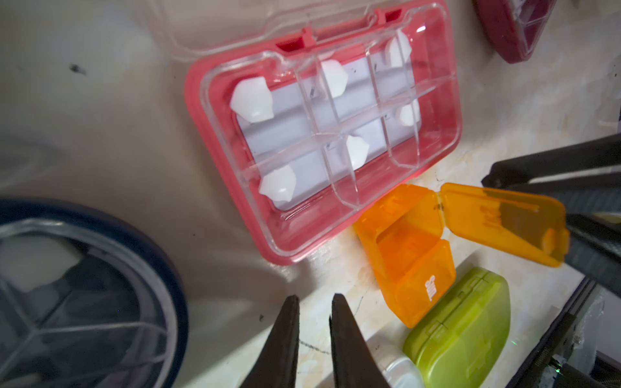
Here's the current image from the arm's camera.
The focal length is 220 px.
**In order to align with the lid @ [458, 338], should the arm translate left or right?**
right

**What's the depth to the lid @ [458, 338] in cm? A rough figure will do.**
14 centimeters

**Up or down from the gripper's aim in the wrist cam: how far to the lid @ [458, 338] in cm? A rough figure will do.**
down: 6 centimeters

